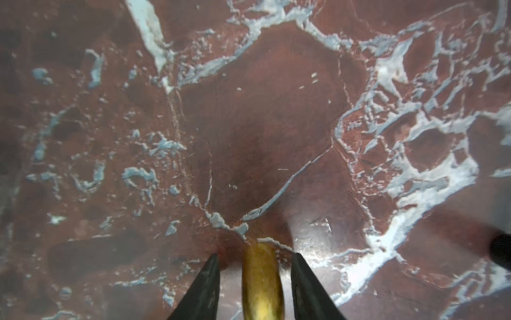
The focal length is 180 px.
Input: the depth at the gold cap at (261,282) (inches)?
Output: 2.9
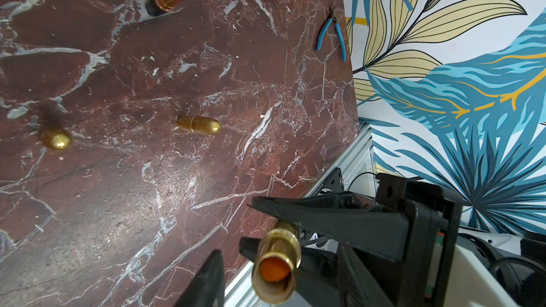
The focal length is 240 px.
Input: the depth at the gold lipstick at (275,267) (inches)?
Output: 3.9
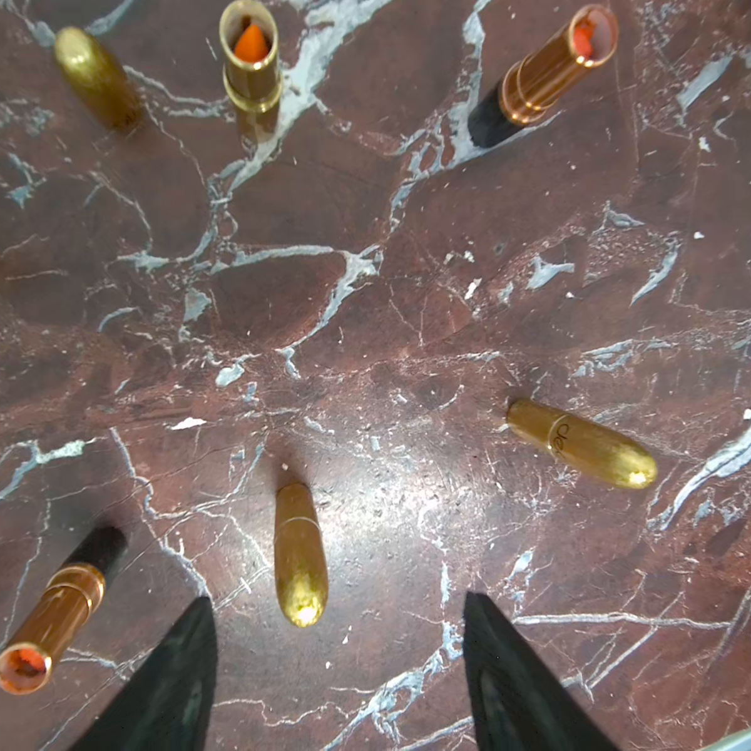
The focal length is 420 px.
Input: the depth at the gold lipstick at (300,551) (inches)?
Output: 5.8
